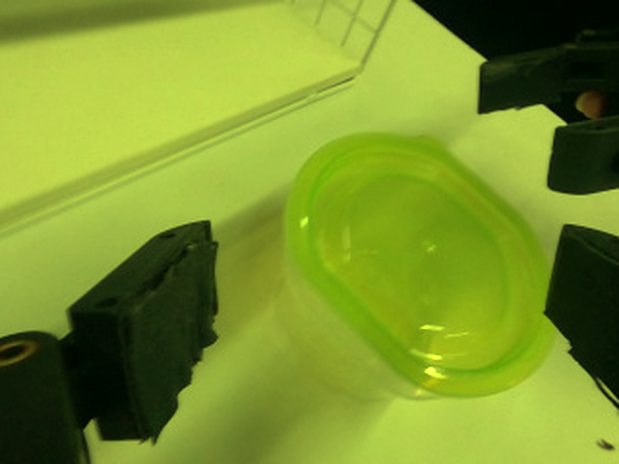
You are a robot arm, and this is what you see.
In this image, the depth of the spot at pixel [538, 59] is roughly 186 mm.
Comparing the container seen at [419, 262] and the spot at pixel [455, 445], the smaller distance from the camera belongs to the container seen at [419, 262].
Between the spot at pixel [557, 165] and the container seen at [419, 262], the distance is 57 mm.
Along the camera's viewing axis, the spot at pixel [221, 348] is 162 mm out.
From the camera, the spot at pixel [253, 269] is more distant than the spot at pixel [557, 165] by 52 mm.
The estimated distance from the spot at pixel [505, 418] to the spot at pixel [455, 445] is 33 mm.
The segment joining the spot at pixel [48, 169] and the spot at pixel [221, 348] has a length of 95 mm.
